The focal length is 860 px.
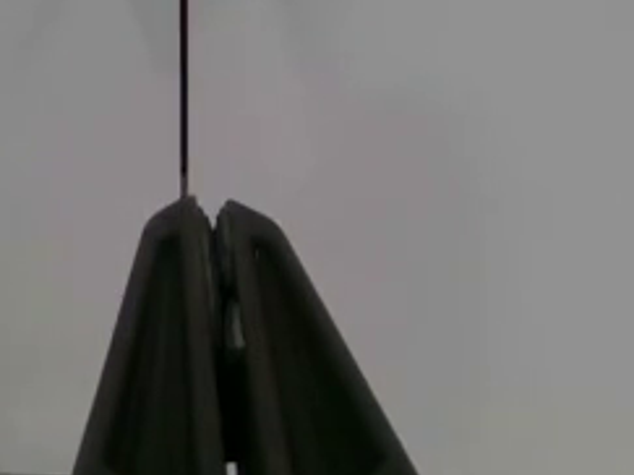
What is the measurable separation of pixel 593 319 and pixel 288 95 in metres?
0.271

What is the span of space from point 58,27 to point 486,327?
0.347 meters

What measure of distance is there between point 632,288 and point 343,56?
0.853 feet

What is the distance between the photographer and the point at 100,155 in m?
0.502

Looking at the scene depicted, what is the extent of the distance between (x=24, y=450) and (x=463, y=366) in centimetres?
35.1

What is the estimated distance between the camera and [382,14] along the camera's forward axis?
46.4 cm

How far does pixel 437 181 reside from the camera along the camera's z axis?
531mm

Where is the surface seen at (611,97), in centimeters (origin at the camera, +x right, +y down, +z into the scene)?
(15.9, -7.6, 50.9)

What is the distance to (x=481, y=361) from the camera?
24.83 inches

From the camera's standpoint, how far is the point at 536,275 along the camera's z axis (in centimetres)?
58.4

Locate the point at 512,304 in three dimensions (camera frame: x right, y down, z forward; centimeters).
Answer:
(12.6, 4.5, 59.8)

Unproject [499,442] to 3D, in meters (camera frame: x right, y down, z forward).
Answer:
(0.136, 0.159, 0.690)

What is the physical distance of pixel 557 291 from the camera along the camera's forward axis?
595 millimetres

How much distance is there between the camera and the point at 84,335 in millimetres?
593

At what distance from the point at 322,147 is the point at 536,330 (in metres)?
0.213

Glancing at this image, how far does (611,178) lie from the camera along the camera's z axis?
543 millimetres

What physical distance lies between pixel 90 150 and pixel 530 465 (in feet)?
1.426

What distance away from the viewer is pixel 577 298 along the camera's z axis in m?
0.600
